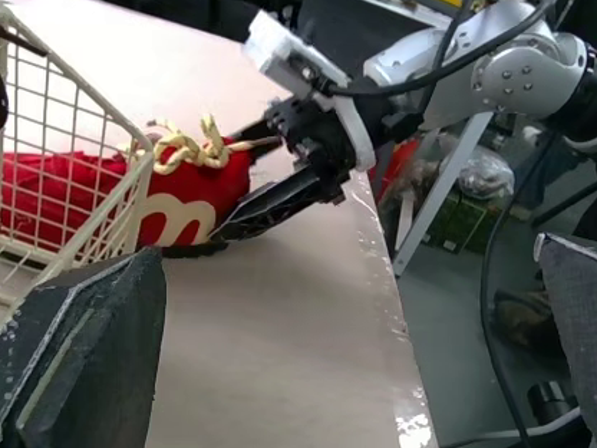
Relative to the camera, the surface at 50,362 sits at a depth of 6.2 centimetres.
Relative to the camera, the surface at 3,293 sits at a depth of 28.3 centimetres.
Relative to the camera, the surface at 287,132 sits at a depth of 33.2 centimetres.
Relative to the camera, the surface at 256,441 sits at a depth of 26.6 centimetres.
Relative to the camera, the surface at 297,134 sits at a depth of 33.2 centimetres.
Relative to the camera, the surface at 226,392 sits at a depth of 28.2 centimetres.
